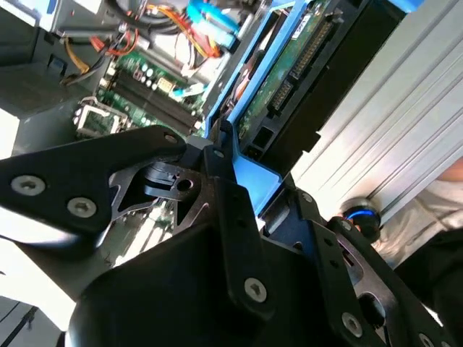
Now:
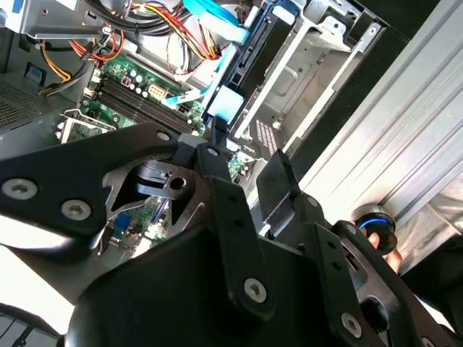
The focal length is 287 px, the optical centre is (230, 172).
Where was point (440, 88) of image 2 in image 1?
[426, 91]
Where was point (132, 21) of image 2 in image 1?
[146, 21]
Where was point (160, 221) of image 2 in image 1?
[163, 203]
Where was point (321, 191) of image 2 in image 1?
[313, 182]
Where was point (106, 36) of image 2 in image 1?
[122, 34]
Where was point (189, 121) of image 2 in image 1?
[193, 113]
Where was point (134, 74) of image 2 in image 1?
[145, 68]
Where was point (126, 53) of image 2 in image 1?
[139, 49]
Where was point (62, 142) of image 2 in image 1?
[78, 128]
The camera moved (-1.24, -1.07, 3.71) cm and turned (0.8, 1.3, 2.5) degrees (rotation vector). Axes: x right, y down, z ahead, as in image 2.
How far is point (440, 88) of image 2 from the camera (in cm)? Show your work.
In image 1: (426, 91)
Lens distortion: small
Without the rotation = (426, 91) rotated by (-0.8, -1.3, -2.5) degrees = (412, 88)
Parallax in x = 412 − 440 = -28 px
Pixels from centre = 412 − 230 = 182 px
Depth = (focal length × move right − pixels from centre × move ahead) / parallax = (287 × (-1.24) − 182 × 3.71) / (-28) = (-355.88 − 675.22) / (-28) = -1031.1 / (-28) = 36.8 cm
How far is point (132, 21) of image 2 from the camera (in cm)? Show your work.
In image 1: (146, 21)
Lens distortion: small
Without the rotation = (146, 21) rotated by (-0.8, -1.3, -2.5) degrees = (133, 29)
Parallax in y = 29 − 21 = 8 px, too small to triangulate
Depth by eye ≈ 31.4 cm
